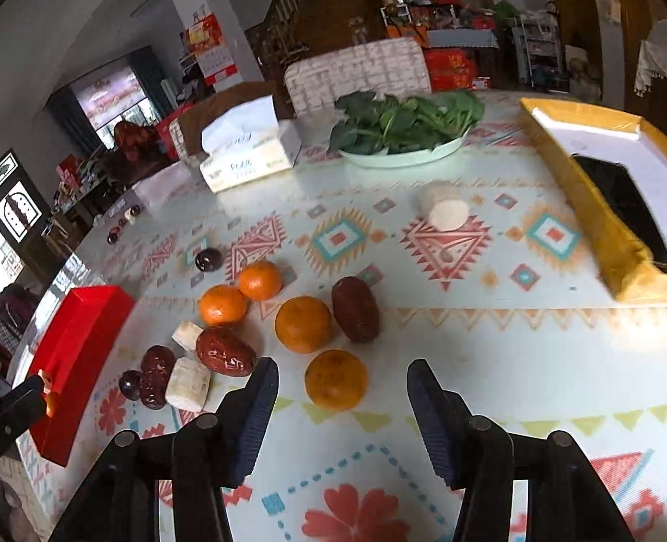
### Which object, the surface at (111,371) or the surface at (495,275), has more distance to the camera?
the surface at (111,371)

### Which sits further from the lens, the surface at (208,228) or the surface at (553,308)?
the surface at (208,228)

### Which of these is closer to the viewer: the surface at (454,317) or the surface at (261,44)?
the surface at (454,317)

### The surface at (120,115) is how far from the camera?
164.8 inches

